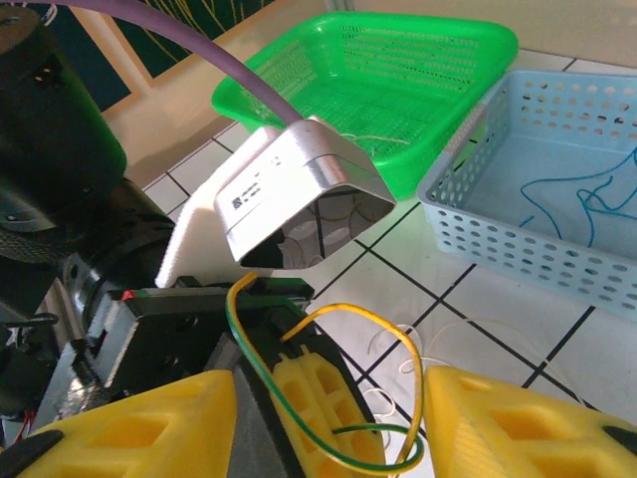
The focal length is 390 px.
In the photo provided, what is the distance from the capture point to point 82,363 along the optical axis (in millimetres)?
111

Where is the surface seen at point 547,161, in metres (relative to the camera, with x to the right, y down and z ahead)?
(0.253, -0.089, 0.429)

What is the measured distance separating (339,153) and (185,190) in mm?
563

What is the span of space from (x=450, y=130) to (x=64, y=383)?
0.38m

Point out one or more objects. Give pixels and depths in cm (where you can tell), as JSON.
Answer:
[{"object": "yellow-green cable", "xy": [348, 307]}, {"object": "blue cable", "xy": [586, 204]}, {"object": "pale blue basket", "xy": [518, 239], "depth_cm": 31.1}]

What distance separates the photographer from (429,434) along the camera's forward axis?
89mm

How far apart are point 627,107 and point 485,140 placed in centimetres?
13.0

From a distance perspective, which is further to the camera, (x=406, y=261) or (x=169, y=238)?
(x=406, y=261)

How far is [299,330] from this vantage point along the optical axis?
0.14 m

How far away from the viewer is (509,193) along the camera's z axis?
41.9 cm

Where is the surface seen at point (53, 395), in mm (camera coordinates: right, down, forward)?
(-78, 45, 114)

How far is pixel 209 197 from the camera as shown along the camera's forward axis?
117 mm

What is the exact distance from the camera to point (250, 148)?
10.9 cm

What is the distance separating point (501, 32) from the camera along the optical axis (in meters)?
0.45

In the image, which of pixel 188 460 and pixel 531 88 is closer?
pixel 188 460

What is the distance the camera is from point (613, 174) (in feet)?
1.29

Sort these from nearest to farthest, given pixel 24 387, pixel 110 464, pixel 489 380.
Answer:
pixel 110 464, pixel 489 380, pixel 24 387

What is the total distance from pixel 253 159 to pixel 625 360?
33.4cm
